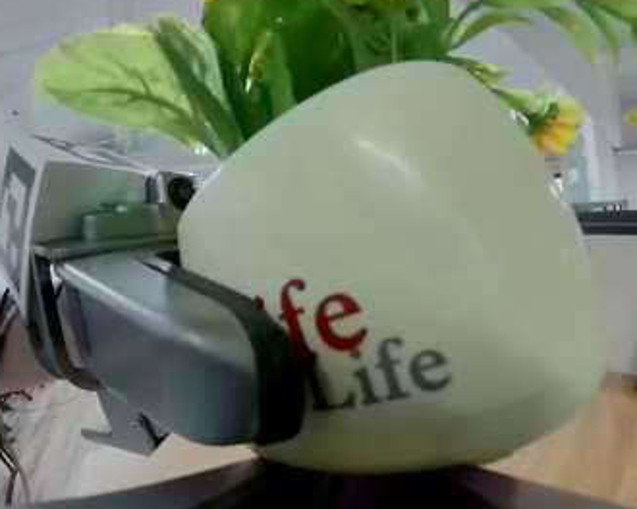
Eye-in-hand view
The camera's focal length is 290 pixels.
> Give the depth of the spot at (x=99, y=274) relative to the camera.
About 3.3 inches
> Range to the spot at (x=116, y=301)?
About 2.7 inches
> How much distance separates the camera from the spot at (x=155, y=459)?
About 14.0 inches
